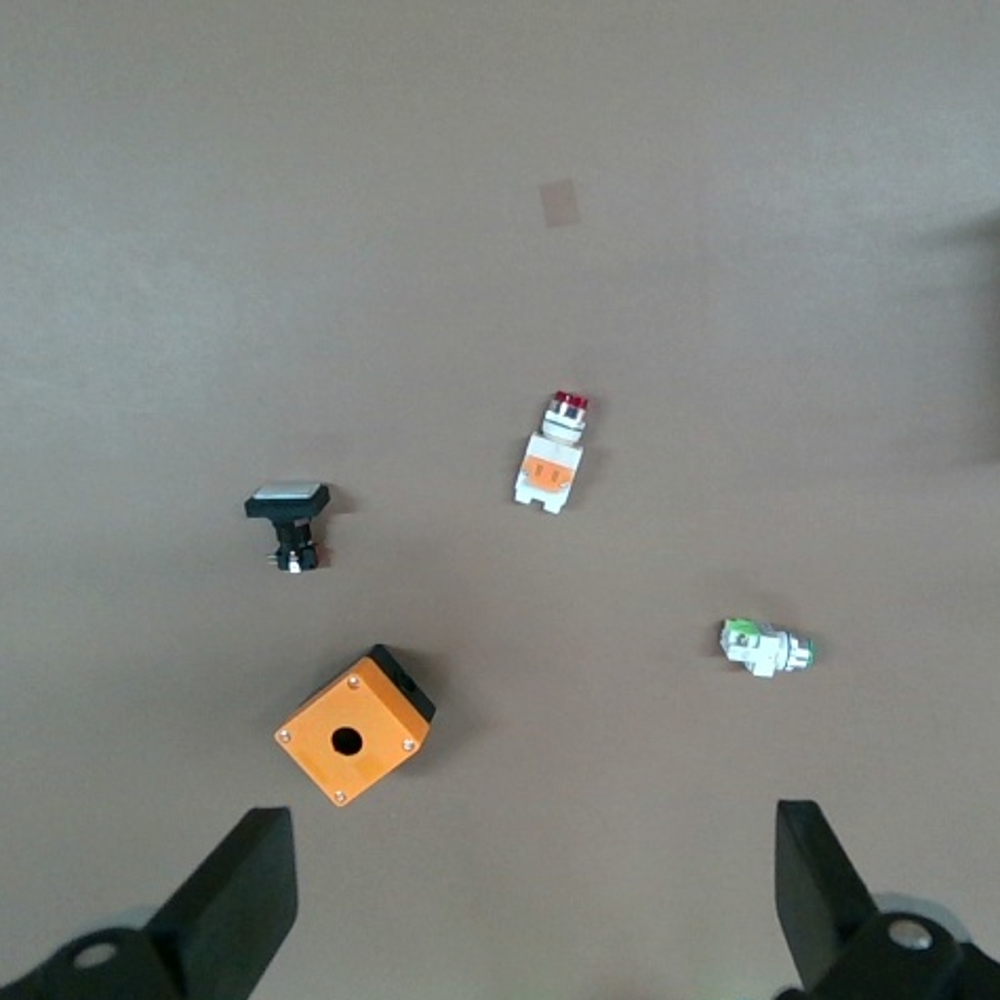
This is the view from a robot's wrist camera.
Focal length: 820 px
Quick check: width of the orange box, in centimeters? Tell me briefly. Just about 9.6 centimetres.
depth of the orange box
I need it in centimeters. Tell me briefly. Roughly 56.1 centimetres.
